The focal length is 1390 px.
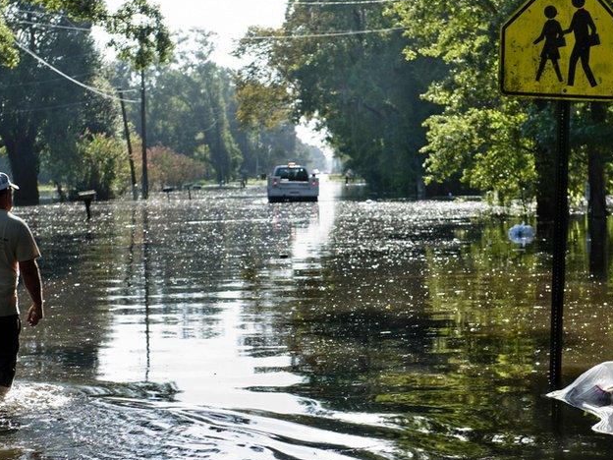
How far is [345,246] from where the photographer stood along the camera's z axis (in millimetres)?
29118

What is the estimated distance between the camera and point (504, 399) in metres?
9.54

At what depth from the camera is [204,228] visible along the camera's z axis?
40079 mm

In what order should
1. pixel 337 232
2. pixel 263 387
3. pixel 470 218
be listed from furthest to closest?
1. pixel 470 218
2. pixel 337 232
3. pixel 263 387

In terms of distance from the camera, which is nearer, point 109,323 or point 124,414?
point 124,414

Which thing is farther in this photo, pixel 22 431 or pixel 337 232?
pixel 337 232

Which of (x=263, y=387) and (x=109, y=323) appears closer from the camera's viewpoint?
(x=263, y=387)

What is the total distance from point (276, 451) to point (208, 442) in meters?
0.44

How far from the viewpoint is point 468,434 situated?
27.1ft

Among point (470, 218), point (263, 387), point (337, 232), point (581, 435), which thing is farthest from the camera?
point (470, 218)

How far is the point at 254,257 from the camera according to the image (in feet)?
85.1

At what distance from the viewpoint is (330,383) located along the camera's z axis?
410 inches

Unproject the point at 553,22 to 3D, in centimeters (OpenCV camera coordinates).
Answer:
(164, -138, 921)

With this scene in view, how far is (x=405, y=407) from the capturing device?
928cm

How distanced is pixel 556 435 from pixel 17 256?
380 centimetres

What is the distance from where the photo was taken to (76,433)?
8.25m

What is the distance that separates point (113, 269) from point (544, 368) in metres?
13.3

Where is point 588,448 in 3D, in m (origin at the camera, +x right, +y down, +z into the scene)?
(1.58, 1.22, 7.76)

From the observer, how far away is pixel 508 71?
30.5 feet

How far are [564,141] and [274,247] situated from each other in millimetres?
19725

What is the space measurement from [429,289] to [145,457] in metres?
11.3

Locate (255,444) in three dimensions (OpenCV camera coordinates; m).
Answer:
(-0.29, 1.22, 7.94)

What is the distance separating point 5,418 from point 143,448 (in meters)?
1.41
